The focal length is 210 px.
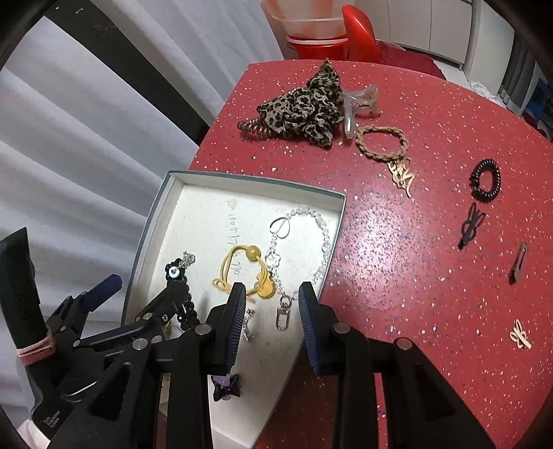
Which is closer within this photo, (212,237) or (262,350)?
(262,350)

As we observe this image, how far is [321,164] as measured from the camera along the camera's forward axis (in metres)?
0.209

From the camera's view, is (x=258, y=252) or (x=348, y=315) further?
(x=258, y=252)

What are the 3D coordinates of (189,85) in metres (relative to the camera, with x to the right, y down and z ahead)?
(-0.191, -0.356, 0.383)

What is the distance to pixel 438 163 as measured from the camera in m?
0.165

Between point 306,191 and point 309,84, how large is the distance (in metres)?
0.151

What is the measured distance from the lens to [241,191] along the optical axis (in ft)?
0.736

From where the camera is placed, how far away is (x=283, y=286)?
7.39 inches

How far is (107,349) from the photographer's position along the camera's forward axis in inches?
3.57

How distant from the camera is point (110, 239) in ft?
1.093

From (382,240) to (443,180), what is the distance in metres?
0.101

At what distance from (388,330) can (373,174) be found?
14.8 cm

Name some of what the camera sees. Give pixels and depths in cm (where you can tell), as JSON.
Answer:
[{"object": "red table", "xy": [397, 242], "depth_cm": 16.6}, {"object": "clear bead bracelet", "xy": [311, 238]}, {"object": "yellow cord tie", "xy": [242, 273]}, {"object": "shallow white box", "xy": [152, 221], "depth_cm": 23.2}, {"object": "black lace hair clip", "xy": [189, 311]}, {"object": "leopard scrunchie", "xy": [304, 104], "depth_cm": 19.9}]

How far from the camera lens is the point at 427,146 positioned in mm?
173

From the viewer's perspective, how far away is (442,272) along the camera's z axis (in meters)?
0.144

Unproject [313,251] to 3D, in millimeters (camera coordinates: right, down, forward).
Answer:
(38, 13, 187)

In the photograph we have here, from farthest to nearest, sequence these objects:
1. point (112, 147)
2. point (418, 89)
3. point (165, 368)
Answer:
point (112, 147) → point (418, 89) → point (165, 368)

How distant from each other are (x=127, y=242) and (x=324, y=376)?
42.4 cm
